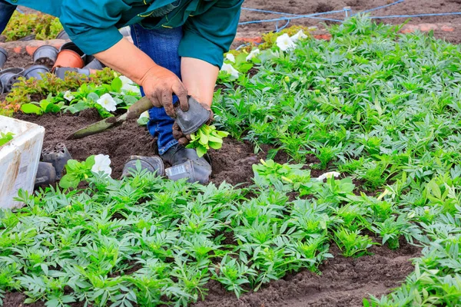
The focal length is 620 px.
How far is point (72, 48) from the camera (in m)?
4.81
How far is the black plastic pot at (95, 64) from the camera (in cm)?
467.2
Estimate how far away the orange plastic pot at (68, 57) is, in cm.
468.4
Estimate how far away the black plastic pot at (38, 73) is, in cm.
443.8
